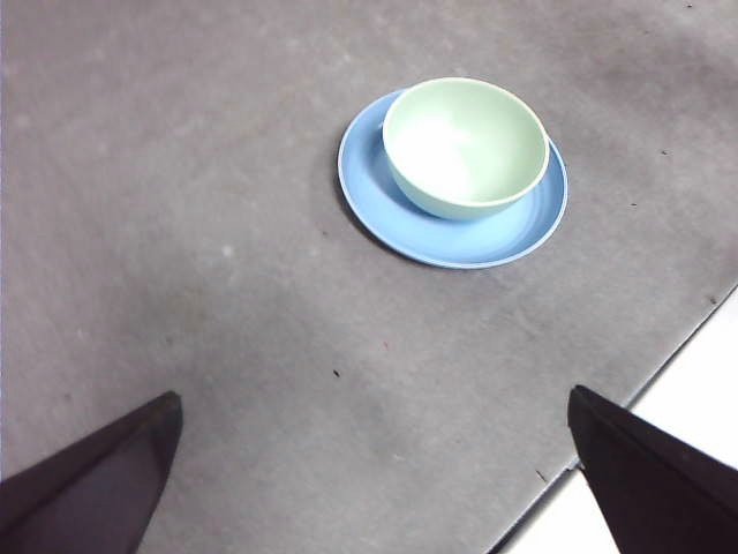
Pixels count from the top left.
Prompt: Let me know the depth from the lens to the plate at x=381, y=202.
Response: Around 45.4 cm

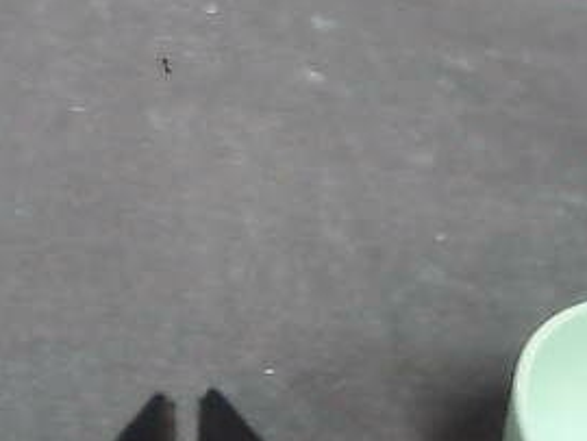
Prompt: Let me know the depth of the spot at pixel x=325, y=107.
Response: Around 47.6 cm

